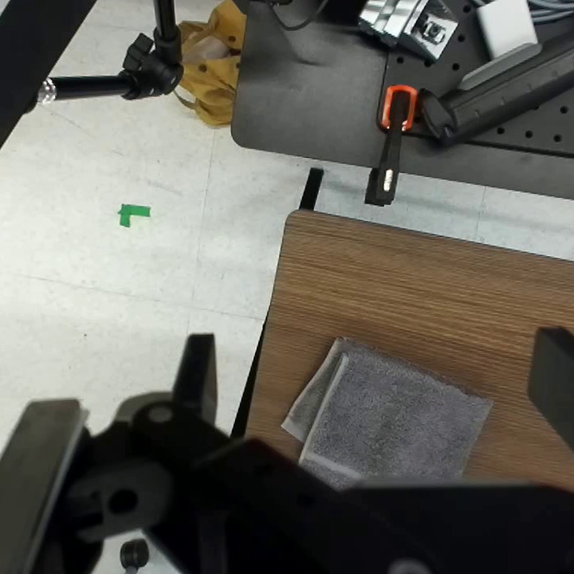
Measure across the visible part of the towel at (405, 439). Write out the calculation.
True size ≈ 19.0 cm
Endpoints: (300, 393), (465, 465)
Apparent size = sqrt((465 - 300)^2 + (465 - 393)^2) = 180 px
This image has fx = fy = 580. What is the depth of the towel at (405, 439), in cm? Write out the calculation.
Depth = focal length * true size / apparent size = 580 * 19.0 / 180 = 61.2 cm
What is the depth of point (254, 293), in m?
1.481
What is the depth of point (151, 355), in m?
1.546
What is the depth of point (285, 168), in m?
1.413
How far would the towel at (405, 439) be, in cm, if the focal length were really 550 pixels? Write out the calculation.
Depth = focal length * true size / apparent size = 550 * 19.0 / 180 = 58.1 cm
